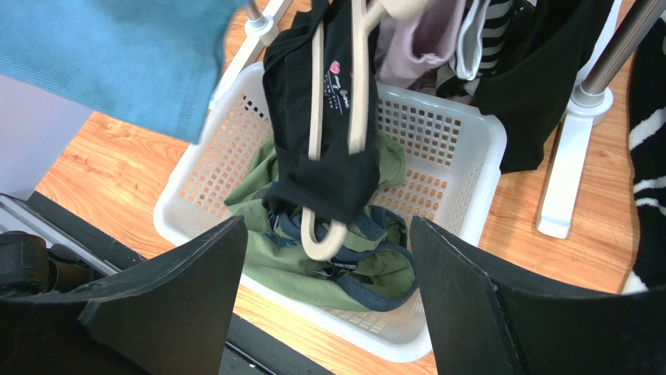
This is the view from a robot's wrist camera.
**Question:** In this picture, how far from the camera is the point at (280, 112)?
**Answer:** 16.9 inches

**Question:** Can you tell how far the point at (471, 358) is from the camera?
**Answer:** 3.4 inches

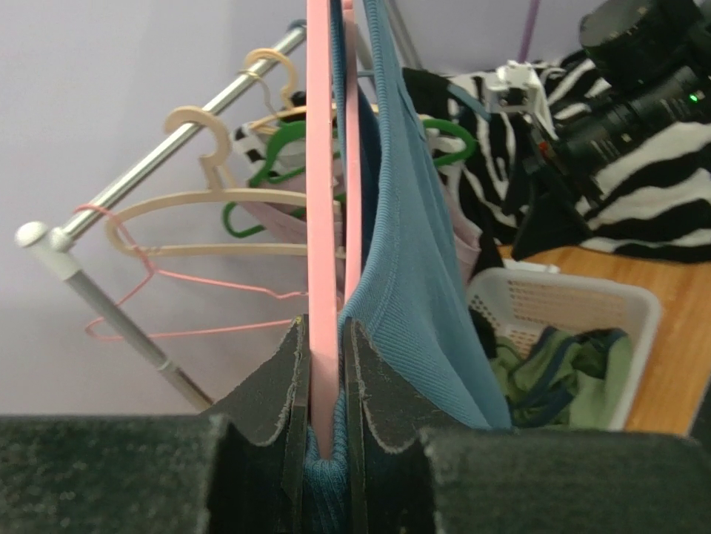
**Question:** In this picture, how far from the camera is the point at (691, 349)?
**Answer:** 26.4 inches

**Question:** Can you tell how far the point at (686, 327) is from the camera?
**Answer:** 27.3 inches

